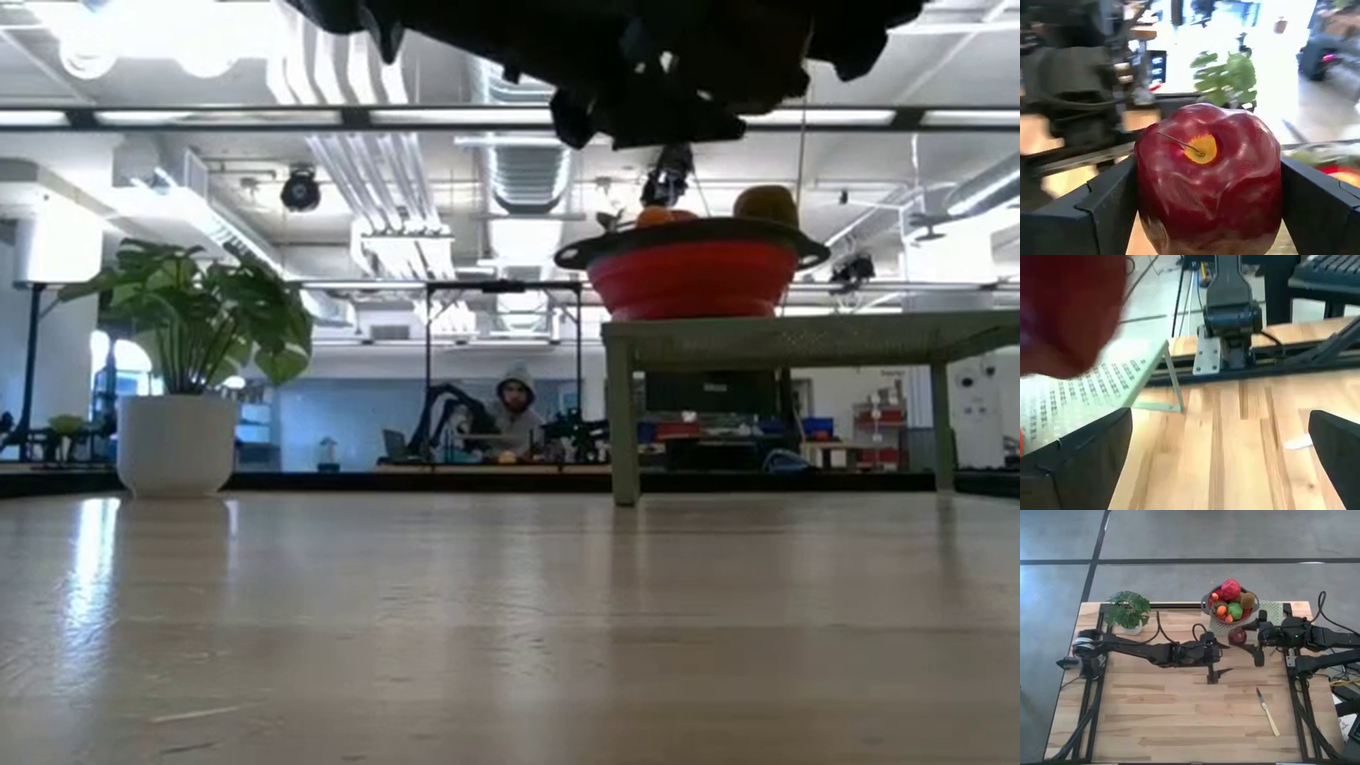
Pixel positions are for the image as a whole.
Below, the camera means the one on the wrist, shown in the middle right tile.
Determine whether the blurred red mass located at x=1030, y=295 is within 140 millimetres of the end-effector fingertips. yes
